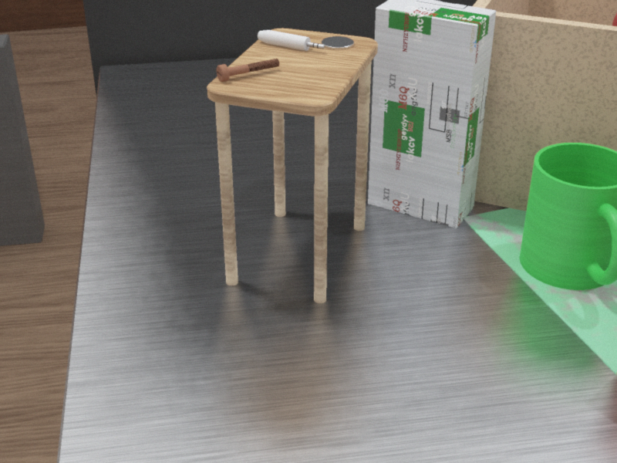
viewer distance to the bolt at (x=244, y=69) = 60.0 cm.
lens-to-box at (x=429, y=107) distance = 70.6 cm.
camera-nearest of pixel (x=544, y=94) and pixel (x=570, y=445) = Pixel (x=570, y=445).
